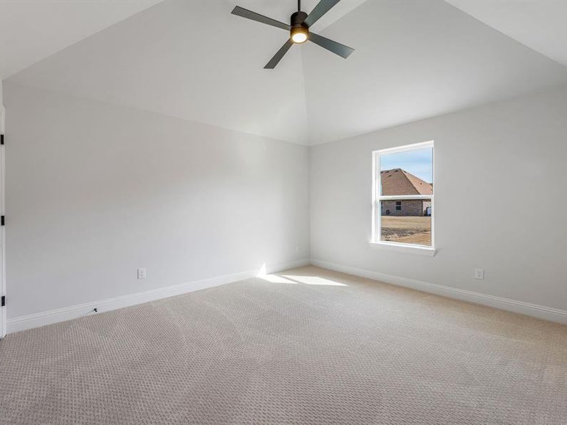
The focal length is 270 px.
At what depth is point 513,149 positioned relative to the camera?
2.99 metres

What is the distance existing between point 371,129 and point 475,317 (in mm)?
2740

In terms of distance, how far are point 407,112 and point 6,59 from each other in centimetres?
410

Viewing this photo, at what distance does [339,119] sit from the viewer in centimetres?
416

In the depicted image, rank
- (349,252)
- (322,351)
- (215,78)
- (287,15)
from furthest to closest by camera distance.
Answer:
(349,252) → (215,78) → (287,15) → (322,351)

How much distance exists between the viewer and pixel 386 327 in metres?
2.64

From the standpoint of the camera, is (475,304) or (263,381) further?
(475,304)

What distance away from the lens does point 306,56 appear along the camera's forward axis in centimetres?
323

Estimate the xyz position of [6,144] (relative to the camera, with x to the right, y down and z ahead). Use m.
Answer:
(-2.50, -0.61, 2.41)

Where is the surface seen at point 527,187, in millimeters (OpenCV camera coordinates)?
(2522, -260, 2915)

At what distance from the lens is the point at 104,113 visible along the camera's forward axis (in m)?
2.93

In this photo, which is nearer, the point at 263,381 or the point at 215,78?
the point at 263,381

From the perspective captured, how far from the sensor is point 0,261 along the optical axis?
2310mm

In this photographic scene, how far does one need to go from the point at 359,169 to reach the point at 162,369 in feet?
12.1

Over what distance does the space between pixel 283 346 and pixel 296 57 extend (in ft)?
10.1

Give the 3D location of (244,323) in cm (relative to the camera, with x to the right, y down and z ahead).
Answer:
(-39, 110, 271)

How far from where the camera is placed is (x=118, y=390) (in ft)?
5.53

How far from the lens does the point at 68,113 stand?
2.73m

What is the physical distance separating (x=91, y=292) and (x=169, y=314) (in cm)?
86

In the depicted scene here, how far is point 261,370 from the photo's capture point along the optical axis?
6.32 feet

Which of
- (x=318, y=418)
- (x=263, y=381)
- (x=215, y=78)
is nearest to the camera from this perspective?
(x=318, y=418)

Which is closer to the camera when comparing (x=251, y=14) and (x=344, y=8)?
(x=251, y=14)

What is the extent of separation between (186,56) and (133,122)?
0.99 meters
